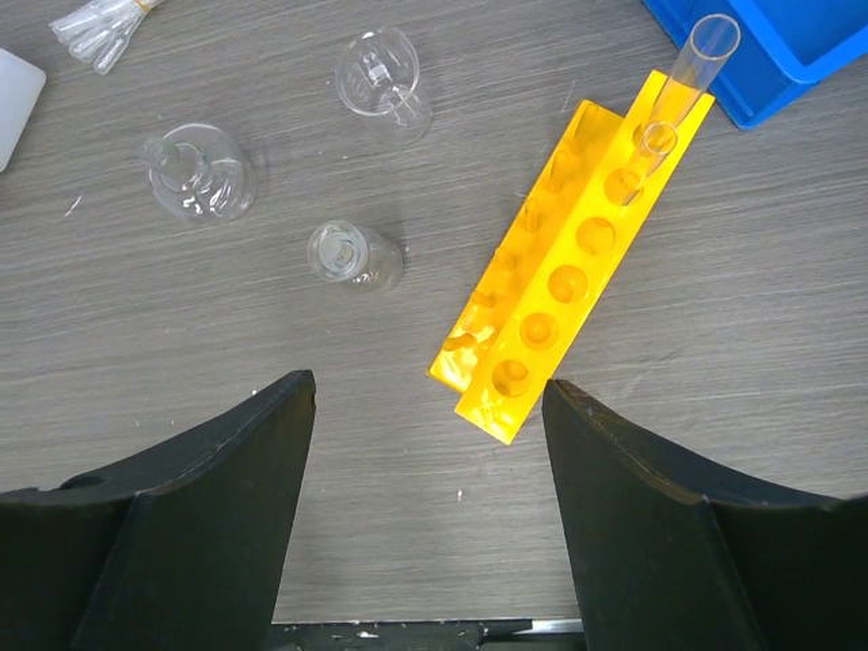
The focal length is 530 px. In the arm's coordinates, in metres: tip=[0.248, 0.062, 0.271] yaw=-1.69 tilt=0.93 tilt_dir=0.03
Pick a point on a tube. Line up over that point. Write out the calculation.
Tube: at (715, 37)
Going straight down, the gripper lands at: (487, 368)
Gap right in the picture: about 0.102 m
Gap up in the picture: about 0.139 m
Picture right, in the arm's axes = (cos(yaw), sin(yaw)) = (cos(-1.69), sin(-1.69)) = (-0.119, -0.993)
Picture up, in the arm's axes = (-sin(yaw), cos(yaw)) = (0.993, -0.119)
Move = gap right * picture right + gap up * picture up = 0.102 * (-0.119, -0.993) + 0.139 * (0.993, -0.119) = (0.126, -0.118) m
Target = tip + move = (0.248, 0.062) + (0.126, -0.118) = (0.374, -0.056) m
Length of the move = sqrt(0.126^2 + (-0.118)^2) = 0.173 m
Lined up already (within 0.02 m)? 0.173 >= 0.02, so no
